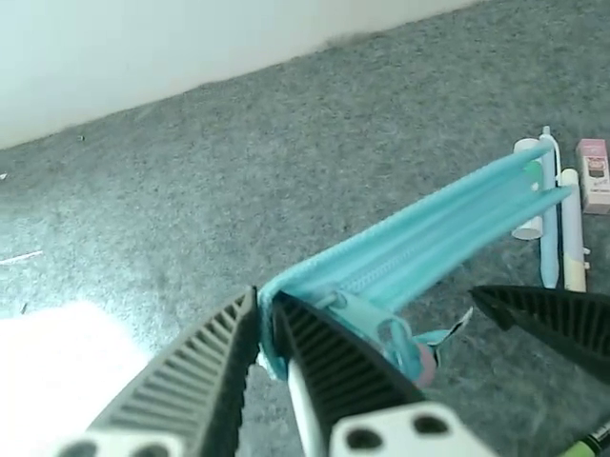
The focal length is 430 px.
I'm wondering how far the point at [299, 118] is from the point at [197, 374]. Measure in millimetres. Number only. 338
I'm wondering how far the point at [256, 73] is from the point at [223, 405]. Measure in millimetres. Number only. 408
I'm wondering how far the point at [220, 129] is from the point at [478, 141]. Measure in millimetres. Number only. 234
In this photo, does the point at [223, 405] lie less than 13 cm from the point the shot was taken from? yes
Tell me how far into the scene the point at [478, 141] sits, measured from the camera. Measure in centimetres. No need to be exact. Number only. 34
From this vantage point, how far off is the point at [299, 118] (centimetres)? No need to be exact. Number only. 40
